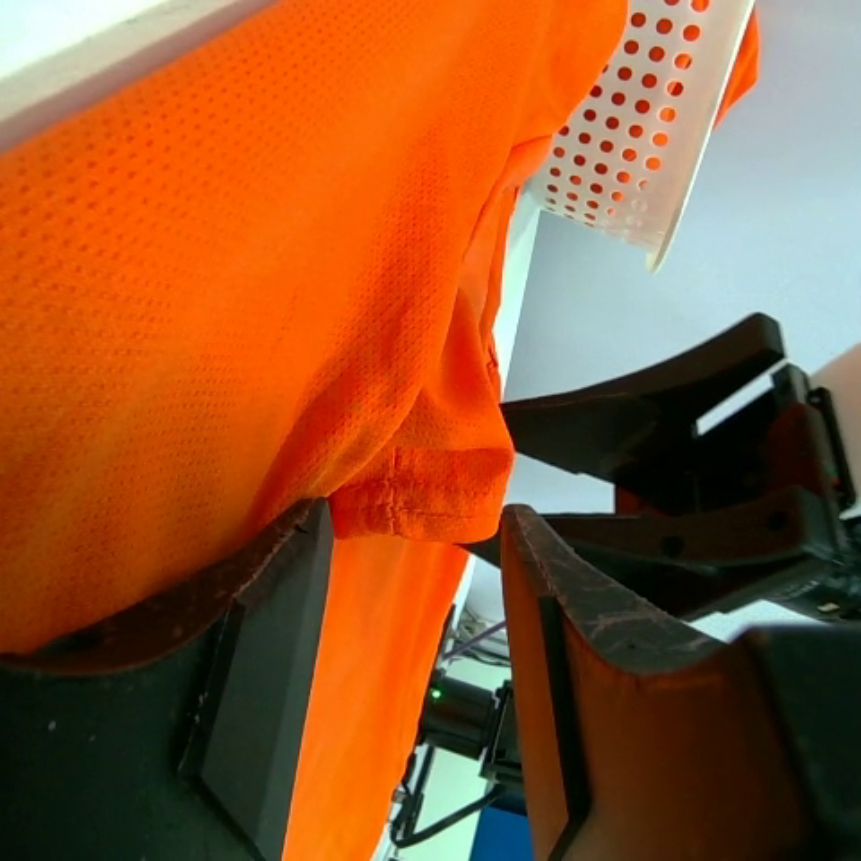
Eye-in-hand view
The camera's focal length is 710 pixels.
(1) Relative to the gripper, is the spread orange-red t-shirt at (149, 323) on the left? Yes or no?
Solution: Yes
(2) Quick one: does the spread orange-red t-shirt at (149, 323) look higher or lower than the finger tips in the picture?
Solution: Higher
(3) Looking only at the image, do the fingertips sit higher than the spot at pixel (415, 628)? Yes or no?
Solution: Yes
